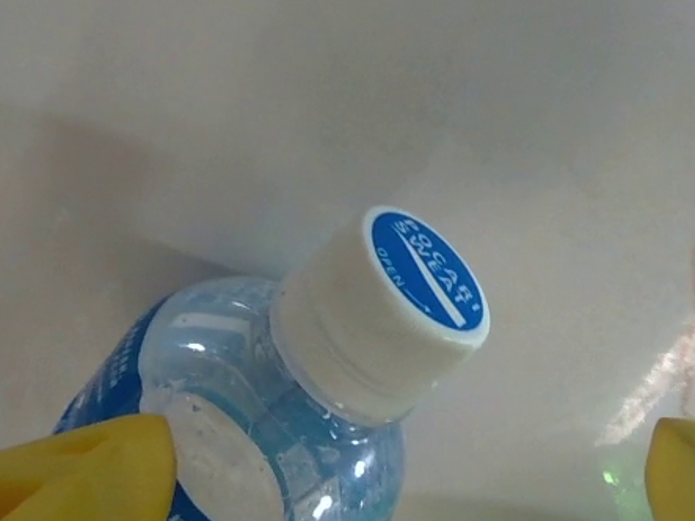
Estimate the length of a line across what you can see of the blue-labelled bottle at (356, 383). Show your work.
True span ≈ 5.7 cm
Edge pixels: (177, 477), (489, 314)
Span in the image = √((489 − 177)² + (477 − 314)²) = 352 px
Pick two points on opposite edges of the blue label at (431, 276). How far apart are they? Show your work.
True span ≈ 2.5 cm
Edge pixels: (378, 215), (476, 327)
Span in the image = √((476 − 378)² + (327 − 215)²) = 149 px
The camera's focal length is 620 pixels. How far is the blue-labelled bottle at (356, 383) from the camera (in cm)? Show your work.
Depth = focal length × true span / span in the image = 620 × 5.7 / 352 = 10.0 cm
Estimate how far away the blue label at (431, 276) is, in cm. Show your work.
Depth = focal length × true span / span in the image = 620 × 2.5 / 149 = 10.4 cm
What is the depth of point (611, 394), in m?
0.15
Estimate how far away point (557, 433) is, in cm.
15.4
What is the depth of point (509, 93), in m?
0.12
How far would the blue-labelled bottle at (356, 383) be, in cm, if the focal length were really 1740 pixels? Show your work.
Depth = focal length × true span / span in the image = 1740 × 5.7 / 352 = 28.2 cm
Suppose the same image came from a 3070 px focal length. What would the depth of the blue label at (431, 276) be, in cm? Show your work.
Depth = focal length × true span / span in the image = 3070 × 2.5 / 149 = 51.5 cm
